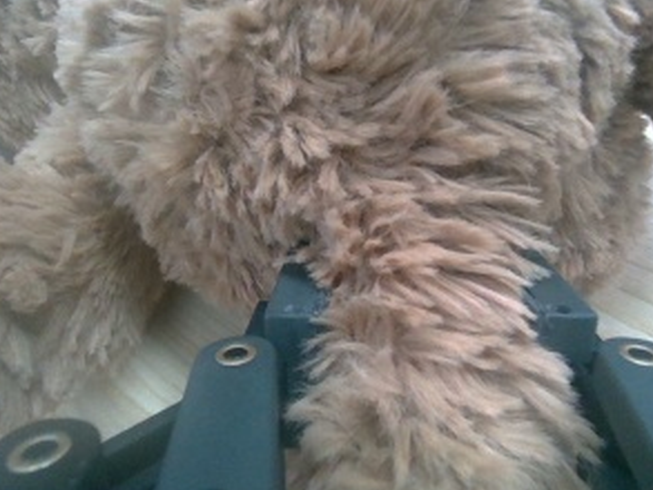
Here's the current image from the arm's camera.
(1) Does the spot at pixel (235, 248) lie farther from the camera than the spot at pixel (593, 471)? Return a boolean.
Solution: true
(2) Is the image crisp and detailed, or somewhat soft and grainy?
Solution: Somewhat soft and grainy
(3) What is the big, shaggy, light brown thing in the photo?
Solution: A furry plush toy
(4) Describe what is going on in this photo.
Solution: A shaggy, light brown stuffed toy fills most of the view, resting on a pale surface. The dark gripper reaches in from the bottom, with part of the toy's fur between its jaws.
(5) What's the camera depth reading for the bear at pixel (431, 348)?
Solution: 69 mm
